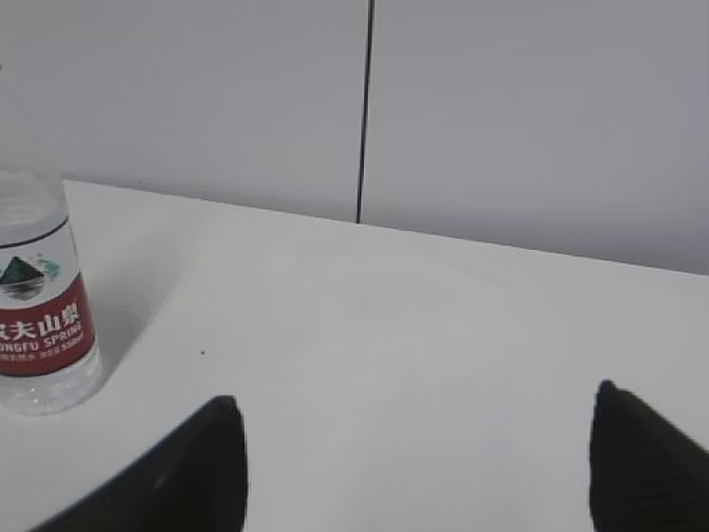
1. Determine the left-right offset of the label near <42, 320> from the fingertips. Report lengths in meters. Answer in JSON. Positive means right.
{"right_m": -0.197}
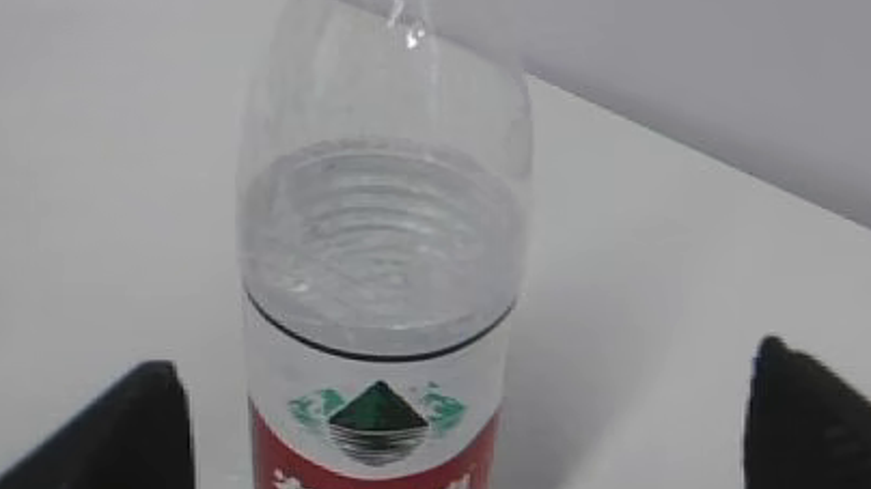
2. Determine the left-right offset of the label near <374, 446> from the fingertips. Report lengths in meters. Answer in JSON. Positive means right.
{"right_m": -0.019}
